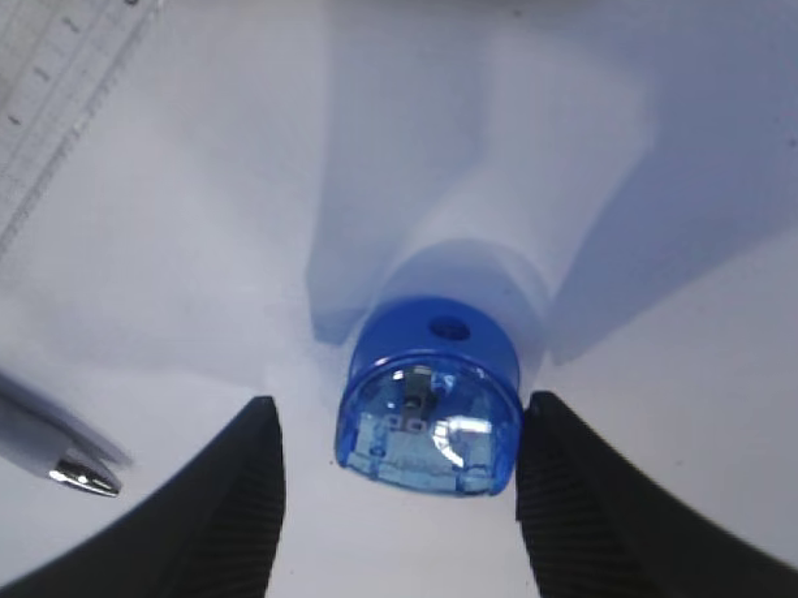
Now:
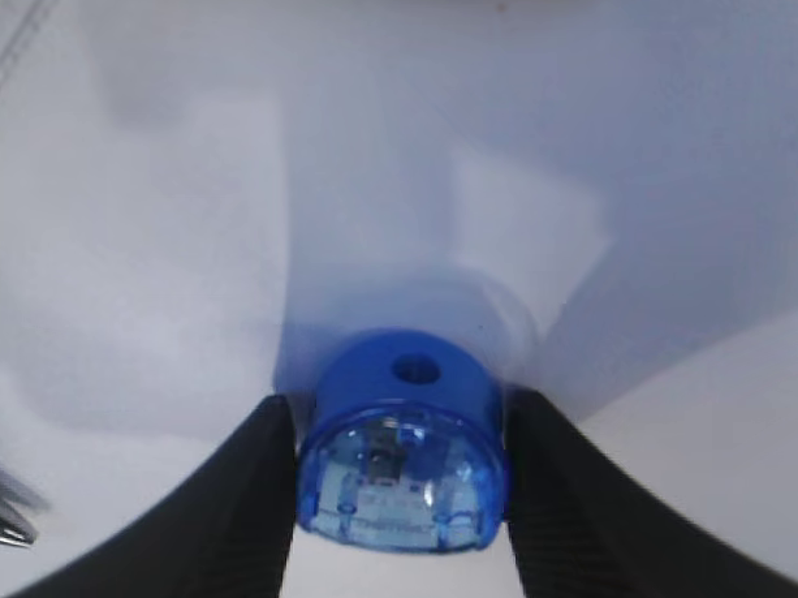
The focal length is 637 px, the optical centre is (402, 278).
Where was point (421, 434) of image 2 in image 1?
[450, 382]
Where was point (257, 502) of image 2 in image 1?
on the gripper
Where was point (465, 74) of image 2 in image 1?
[478, 71]
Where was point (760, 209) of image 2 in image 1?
[739, 178]
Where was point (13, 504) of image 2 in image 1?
[103, 460]
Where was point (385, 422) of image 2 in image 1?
[420, 370]
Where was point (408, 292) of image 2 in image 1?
[436, 261]
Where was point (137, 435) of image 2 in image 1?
[207, 394]
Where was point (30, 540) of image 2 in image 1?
[116, 490]
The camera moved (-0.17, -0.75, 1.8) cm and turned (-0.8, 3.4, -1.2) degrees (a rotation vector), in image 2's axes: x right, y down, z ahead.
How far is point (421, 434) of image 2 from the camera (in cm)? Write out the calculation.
In image 1: (450, 382)
Lens distortion: small
Corrected for the turn = (450, 382) rotated by (0.8, -3.4, 1.2) degrees = (410, 373)
Parallax in y = 373 - 434 = -61 px
Pixels from centre = 373 - 278 = 95 px
Depth = (focal length * move down - pixels from centre * move ahead) / parallax = (637 * (-0.75) - 95 * 1.8) / (-61) = (-477.75 - 171) / (-61) = -648.75 / (-61) = 10.6 cm
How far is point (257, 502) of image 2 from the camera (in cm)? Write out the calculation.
In image 1: it moves with the camera, so can't triangulate
Depth: about 9.2 cm
